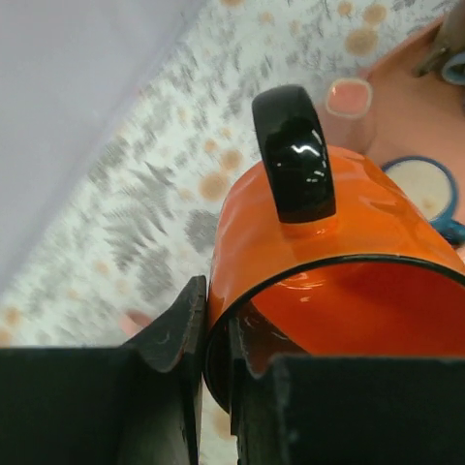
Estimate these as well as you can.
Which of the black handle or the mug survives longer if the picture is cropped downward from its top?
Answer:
The mug
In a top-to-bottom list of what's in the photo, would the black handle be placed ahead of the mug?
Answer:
Yes
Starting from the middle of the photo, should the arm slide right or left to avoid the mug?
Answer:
Left
